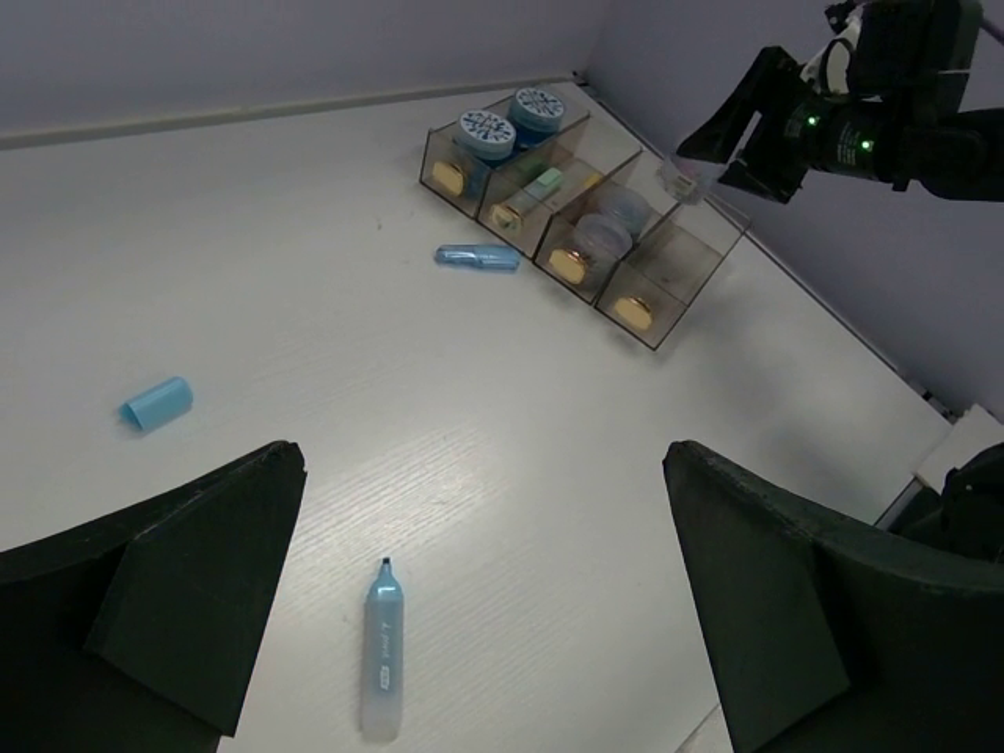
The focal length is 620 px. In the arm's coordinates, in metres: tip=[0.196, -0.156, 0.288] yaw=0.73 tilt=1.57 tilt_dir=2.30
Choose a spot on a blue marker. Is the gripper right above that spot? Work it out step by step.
Blue marker: at (380, 650)
Spot straight below the gripper: (364, 696)
Gap right in the picture ≈ 0.006 m
Gap up in the picture ≈ 0.026 m
Picture right, in the arm's axes = (cos(yaw), sin(yaw)) = (cos(0.73), sin(0.73)) = (0.745, 0.667)
Picture up, in the arm's axes = (-sin(yaw), cos(yaw)) = (-0.667, 0.745)
Move = gap right * picture right + gap up * picture up = 0.006 * (0.745, 0.667) + 0.026 * (-0.667, 0.745) = (-0.013, 0.023) m
Target = tip + move = (0.196, -0.156) + (-0.013, 0.023) = (0.183, -0.133) m
Length of the move = sqrt((-0.013)^2 + 0.023^2) = 0.026 m
Lined up (within 0.02 m)? 0.026 >= 0.02, so no
